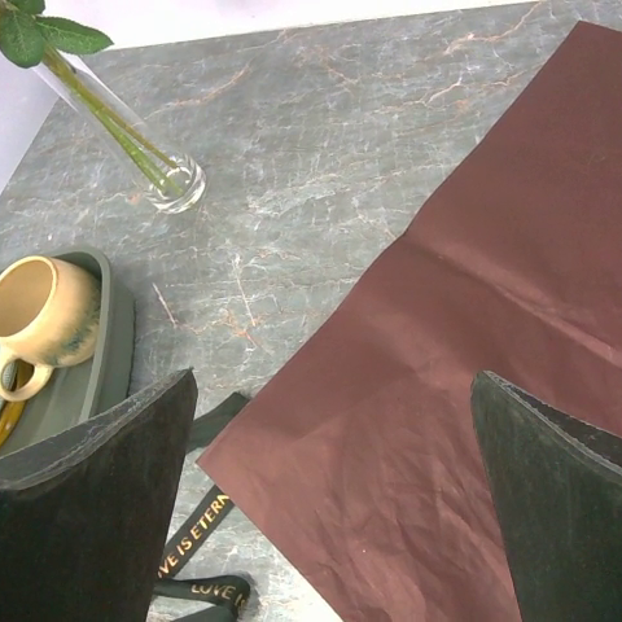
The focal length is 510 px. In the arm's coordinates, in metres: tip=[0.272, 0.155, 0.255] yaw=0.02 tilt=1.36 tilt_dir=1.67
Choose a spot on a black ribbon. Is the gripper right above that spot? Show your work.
Black ribbon: pixel (227, 592)
Spot straight below the gripper: (455, 492)
Error right in the image ≈ -0.164 m
Error up in the image ≈ -0.062 m
Image right, in the arm's axes = (cos(yaw), sin(yaw)) = (cos(0.02), sin(0.02)) = (1.000, 0.020)
Image up, in the arm's axes = (-sin(yaw), cos(yaw)) = (-0.020, 1.000)
Move = error right * image right + error up * image up = -0.164 * (1.000, 0.020) + (-0.062) * (-0.020, 1.000) = (-0.163, -0.065) m
Goal = tip + move = (0.272, 0.155) + (-0.163, -0.065) = (0.109, 0.090) m
Distance to move = sqrt((-0.163)^2 + (-0.065)^2) = 0.175 m
Lined up (within 0.02 m)? 0.175 >= 0.02, so no
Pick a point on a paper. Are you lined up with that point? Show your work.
Paper: pixel (578, 264)
Spot straight below the gripper: (455, 492)
Error right in the image ≈ 0.112 m
Error up in the image ≈ 0.159 m
Image right, in the arm's axes = (cos(yaw), sin(yaw)) = (cos(0.02), sin(0.02)) = (1.000, 0.020)
Image up, in the arm's axes = (-sin(yaw), cos(yaw)) = (-0.020, 1.000)
Move = error right * image right + error up * image up = 0.112 * (1.000, 0.020) + 0.159 * (-0.020, 1.000) = (0.109, 0.161) m
Goal = tip + move = (0.272, 0.155) + (0.109, 0.161) = (0.381, 0.316) m
Distance to move = sqrt(0.109^2 + 0.161^2) = 0.194 m
Lined up (within 0.02 m)? 0.194 >= 0.02, so no
